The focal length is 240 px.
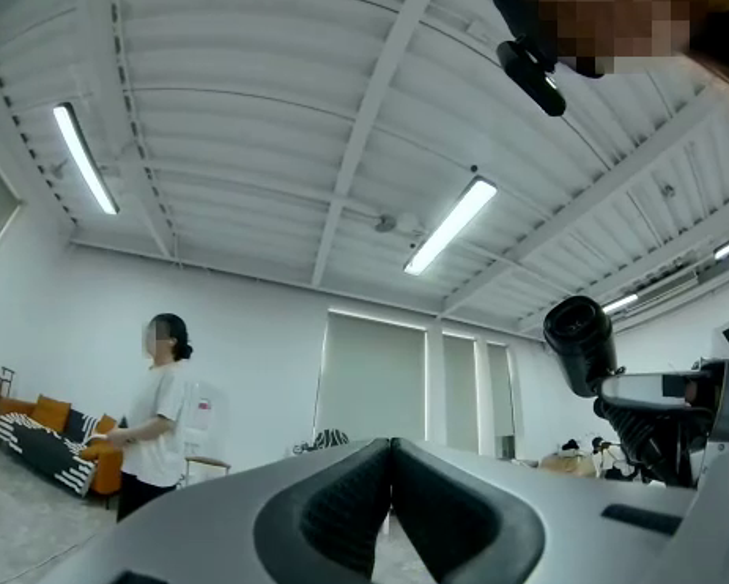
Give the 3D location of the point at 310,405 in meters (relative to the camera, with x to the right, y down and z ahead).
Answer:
(-0.782, 1.570, 3.085)

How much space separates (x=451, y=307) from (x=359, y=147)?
3025 mm

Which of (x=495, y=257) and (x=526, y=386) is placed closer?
(x=495, y=257)

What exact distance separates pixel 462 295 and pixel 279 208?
2961 mm

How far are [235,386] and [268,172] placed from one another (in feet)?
8.65

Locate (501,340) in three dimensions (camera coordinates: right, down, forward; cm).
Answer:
(302.7, 103.1, 466.0)

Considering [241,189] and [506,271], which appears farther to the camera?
[506,271]

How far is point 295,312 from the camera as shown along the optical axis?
144.90 inches

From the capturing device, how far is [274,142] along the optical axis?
6.560 feet

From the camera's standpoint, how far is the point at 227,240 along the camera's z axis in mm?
3195

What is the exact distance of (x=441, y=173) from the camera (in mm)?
2139

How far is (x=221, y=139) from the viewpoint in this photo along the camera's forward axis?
194.7cm

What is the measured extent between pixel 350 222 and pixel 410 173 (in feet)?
3.05

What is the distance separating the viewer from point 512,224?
2.50 metres

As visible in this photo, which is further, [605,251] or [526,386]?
[526,386]

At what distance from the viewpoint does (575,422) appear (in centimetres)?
384.1

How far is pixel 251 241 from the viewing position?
3204 millimetres
